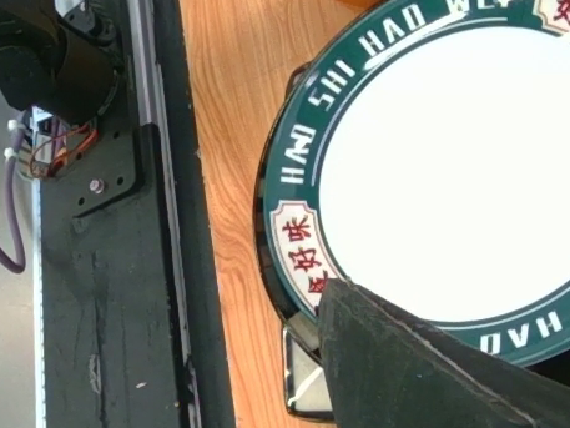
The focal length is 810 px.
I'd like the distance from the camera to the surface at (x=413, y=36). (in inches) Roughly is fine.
18
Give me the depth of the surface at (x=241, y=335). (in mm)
492
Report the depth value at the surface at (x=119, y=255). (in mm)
564
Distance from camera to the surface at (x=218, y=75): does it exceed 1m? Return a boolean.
False
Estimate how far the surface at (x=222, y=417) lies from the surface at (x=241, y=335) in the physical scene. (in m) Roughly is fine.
0.05
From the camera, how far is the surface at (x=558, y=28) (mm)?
409
